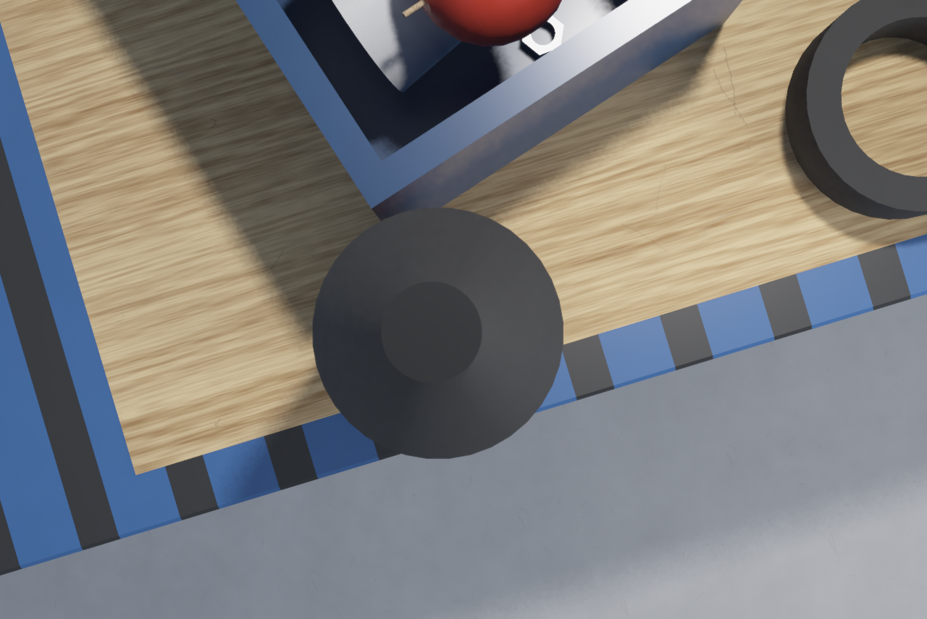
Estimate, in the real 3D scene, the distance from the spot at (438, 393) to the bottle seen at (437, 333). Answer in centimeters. roughly 3.7 centimeters
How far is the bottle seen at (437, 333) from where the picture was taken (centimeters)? Looks like 43.8 centimeters.
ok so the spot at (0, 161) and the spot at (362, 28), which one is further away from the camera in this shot The spot at (0, 161), by depth.
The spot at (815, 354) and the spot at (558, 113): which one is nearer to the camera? Pretty sure it's the spot at (558, 113).
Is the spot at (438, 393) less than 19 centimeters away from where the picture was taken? no
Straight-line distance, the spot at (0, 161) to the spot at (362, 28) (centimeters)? approx 22.1 centimeters
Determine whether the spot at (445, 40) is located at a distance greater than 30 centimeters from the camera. yes
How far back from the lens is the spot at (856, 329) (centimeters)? 159.2 centimeters.
